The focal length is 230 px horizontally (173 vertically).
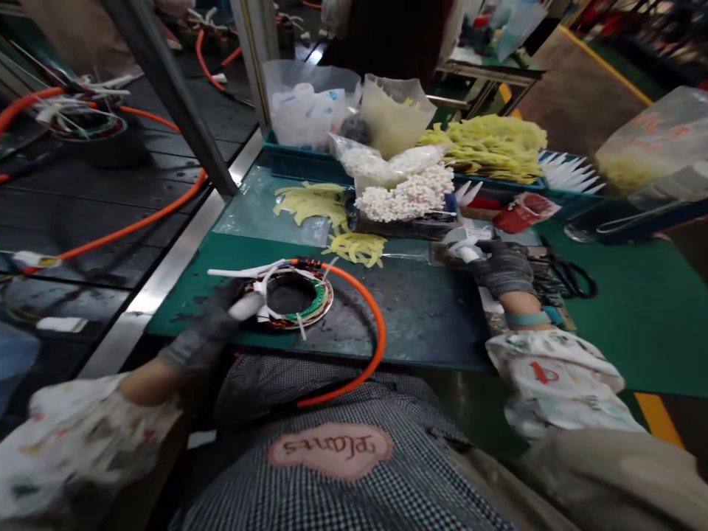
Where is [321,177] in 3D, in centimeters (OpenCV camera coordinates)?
(-6.7, -24.4, 47.7)

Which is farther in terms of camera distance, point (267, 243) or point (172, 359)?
point (267, 243)

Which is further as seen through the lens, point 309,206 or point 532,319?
point 309,206

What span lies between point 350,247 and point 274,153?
0.935ft

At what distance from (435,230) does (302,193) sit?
0.938 feet

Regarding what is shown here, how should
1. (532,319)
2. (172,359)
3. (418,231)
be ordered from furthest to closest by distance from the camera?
(418,231) > (532,319) > (172,359)

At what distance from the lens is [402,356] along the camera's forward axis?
34.5cm

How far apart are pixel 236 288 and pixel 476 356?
0.374 m

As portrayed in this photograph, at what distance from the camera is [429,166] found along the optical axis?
35.4cm

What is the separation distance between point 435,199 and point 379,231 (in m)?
0.122

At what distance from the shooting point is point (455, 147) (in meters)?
0.449

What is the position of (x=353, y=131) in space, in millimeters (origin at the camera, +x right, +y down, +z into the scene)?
(-2, -306, 399)

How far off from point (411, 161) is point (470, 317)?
340 millimetres

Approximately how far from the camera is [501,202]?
52.8 centimetres

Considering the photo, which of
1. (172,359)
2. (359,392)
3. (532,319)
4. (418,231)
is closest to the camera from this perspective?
(172,359)

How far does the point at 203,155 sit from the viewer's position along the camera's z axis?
0.348m

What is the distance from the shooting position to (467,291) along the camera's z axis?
429 millimetres

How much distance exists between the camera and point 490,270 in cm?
36.1

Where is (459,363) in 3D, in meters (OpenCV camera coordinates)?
(0.156, 0.194, 0.354)

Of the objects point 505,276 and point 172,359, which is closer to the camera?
point 172,359

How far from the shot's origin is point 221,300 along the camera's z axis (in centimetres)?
26.3

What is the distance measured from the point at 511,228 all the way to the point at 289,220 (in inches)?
18.53

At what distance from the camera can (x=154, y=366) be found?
0.722 feet
